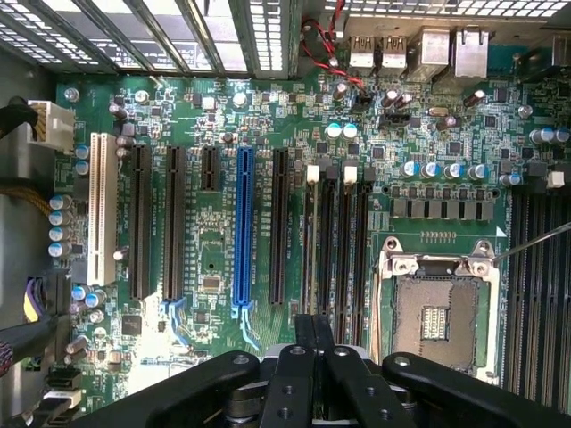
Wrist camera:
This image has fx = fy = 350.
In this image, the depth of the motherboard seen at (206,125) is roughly 209 mm.
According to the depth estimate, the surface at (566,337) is 210 mm from the camera.
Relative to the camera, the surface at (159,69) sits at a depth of 202 mm.
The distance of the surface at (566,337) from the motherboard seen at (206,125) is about 252 mm.
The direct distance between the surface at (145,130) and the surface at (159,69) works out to 36 mm.
